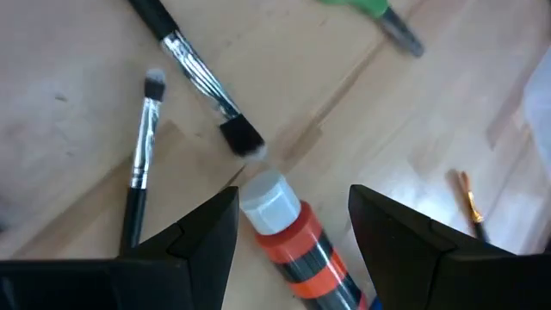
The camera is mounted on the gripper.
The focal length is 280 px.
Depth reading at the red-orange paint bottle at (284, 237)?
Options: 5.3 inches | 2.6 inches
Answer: 5.3 inches
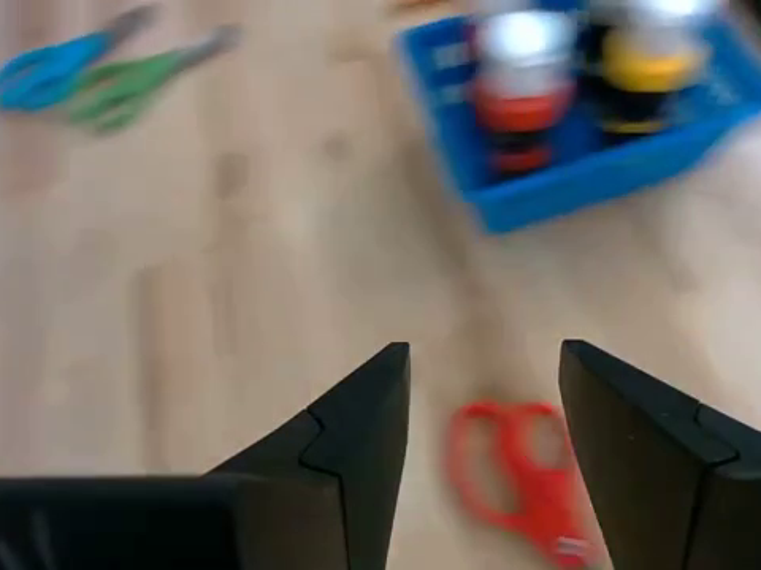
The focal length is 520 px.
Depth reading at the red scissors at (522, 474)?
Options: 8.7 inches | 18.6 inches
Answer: 8.7 inches
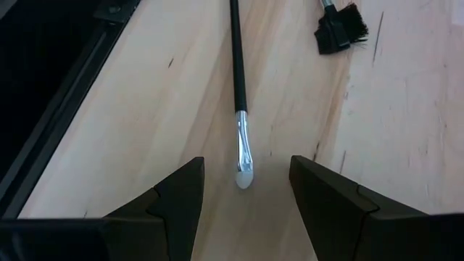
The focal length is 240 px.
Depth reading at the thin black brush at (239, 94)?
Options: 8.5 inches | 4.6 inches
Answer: 4.6 inches
